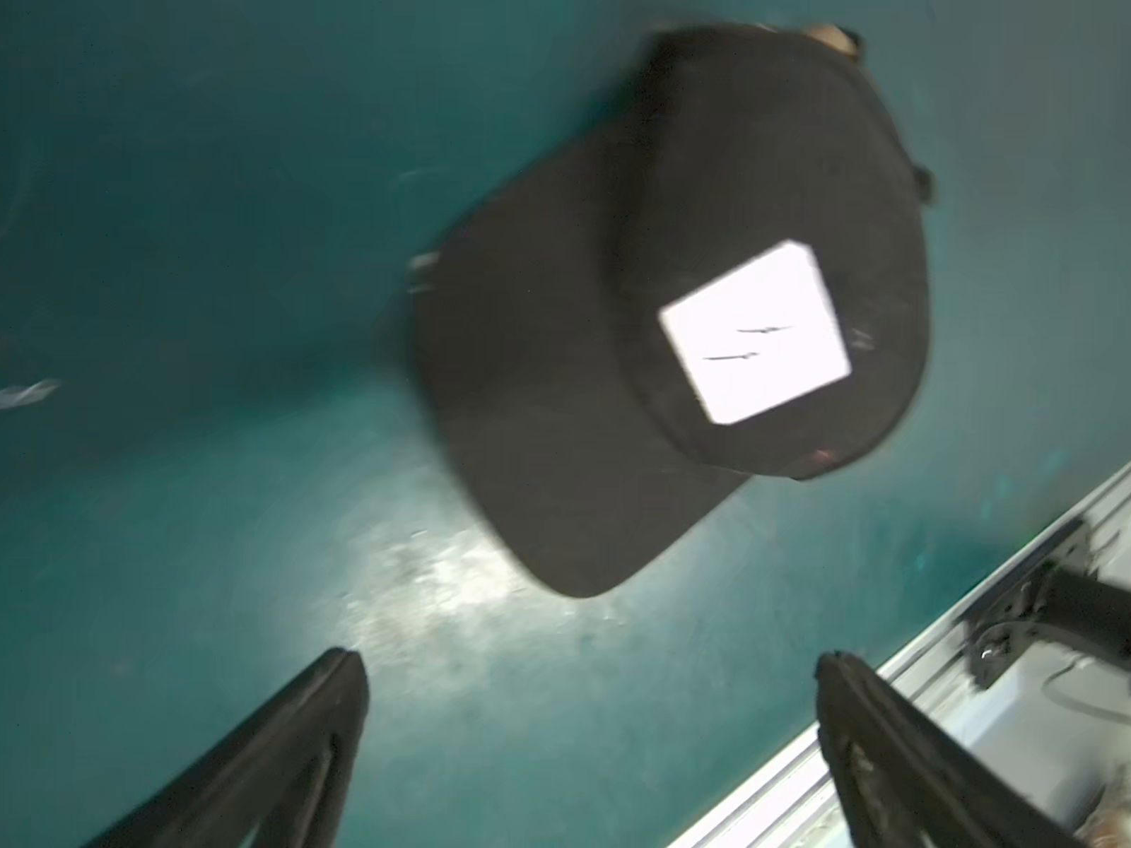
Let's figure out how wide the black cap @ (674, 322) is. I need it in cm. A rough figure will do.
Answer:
Approximately 18 centimeters
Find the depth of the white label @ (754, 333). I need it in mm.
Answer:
Approximately 166 millimeters
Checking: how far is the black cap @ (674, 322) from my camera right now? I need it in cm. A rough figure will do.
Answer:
Approximately 17 centimeters
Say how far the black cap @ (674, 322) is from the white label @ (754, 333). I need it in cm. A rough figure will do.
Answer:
Approximately 3 centimeters
